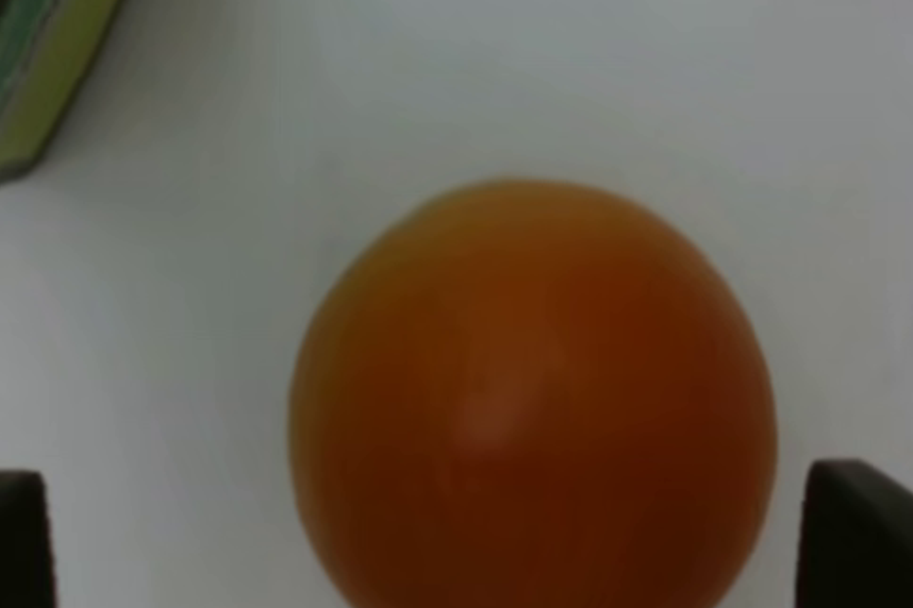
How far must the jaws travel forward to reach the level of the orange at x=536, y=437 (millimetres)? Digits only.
21
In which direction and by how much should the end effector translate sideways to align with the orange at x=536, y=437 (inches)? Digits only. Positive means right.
0.5
